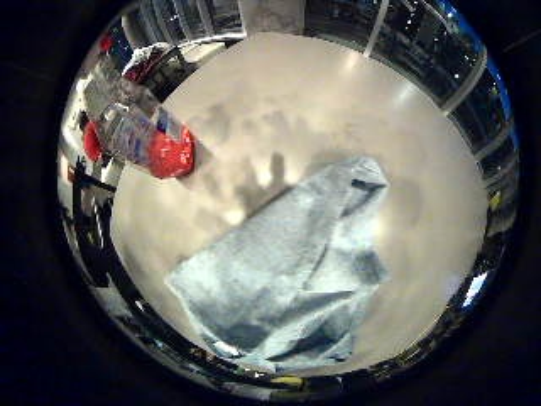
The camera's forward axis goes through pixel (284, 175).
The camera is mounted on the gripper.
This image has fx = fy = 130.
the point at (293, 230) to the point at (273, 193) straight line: 5.4 centimetres
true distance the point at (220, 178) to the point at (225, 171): 1.2 centimetres
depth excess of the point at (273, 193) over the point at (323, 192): 2.2 centimetres
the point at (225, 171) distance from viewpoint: 17.4 centimetres
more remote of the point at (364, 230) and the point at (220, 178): the point at (220, 178)
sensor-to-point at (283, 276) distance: 11.8 centimetres
